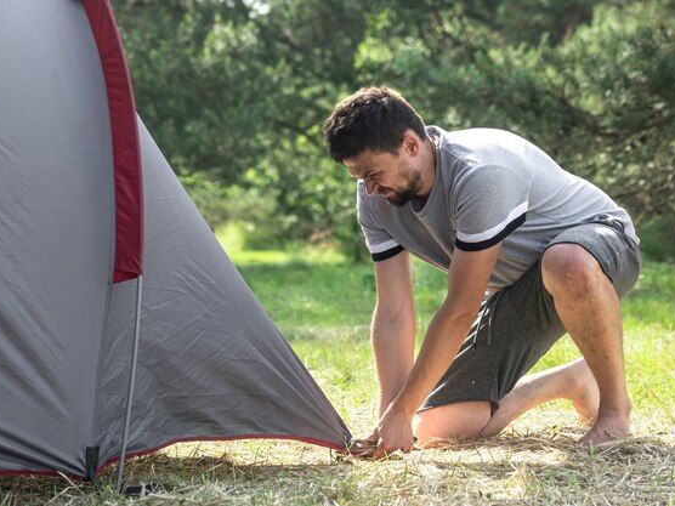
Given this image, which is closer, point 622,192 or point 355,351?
point 355,351

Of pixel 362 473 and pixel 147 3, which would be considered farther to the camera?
pixel 147 3

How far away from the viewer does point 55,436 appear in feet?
9.39

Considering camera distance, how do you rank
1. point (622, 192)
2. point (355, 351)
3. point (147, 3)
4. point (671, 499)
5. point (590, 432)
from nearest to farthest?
point (671, 499)
point (590, 432)
point (355, 351)
point (622, 192)
point (147, 3)

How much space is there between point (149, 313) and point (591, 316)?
54.2 inches

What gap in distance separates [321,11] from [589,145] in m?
4.91

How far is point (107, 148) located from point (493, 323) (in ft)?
4.92

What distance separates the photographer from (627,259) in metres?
3.43

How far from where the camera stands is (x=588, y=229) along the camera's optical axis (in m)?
3.31

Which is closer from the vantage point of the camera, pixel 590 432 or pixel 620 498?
pixel 620 498

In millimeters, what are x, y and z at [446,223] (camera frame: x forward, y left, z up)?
(3275, -353, 95)

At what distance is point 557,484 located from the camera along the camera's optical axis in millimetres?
2892

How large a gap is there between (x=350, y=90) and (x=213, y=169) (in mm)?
2063

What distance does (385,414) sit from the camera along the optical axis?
320cm

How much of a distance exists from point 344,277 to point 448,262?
6300 mm

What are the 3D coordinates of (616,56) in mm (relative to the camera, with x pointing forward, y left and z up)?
(7229, -1995, 1408)

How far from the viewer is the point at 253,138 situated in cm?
1040

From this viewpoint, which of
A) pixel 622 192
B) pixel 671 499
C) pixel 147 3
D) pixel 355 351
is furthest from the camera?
pixel 147 3

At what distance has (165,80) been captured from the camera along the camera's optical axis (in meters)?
10.0

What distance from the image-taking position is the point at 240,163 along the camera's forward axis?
34.4 ft

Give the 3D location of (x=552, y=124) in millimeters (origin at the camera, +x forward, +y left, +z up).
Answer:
(7512, -1605, 959)

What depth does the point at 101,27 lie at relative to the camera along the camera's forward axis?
3050mm

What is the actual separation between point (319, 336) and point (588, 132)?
2981mm
